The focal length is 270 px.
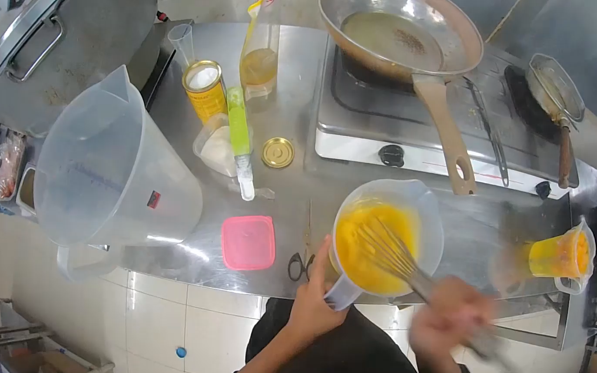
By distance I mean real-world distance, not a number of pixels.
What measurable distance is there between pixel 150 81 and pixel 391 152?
1.888ft

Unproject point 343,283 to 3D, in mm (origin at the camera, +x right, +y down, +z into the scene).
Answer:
(54, 119, 309)

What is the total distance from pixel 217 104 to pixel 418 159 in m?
0.39

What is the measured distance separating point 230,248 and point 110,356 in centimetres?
151.0

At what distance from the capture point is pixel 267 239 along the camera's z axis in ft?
1.56

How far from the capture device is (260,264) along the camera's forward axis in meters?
0.46

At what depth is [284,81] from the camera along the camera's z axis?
0.59 metres

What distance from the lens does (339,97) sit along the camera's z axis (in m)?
0.45

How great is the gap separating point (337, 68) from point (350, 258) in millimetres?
339

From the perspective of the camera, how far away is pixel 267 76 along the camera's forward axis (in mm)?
511

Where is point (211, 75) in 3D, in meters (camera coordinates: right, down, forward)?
(-0.162, -0.207, 0.446)

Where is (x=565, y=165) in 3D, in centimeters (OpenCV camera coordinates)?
(53.6, -5.7, 33.5)

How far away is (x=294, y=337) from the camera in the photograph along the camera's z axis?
0.32 metres

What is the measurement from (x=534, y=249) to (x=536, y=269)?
0.07 m

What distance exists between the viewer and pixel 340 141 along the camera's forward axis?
0.47m

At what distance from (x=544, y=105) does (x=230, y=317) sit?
1523 mm

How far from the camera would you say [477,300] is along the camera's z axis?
0.17m

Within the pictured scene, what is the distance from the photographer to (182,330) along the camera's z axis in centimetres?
116.1
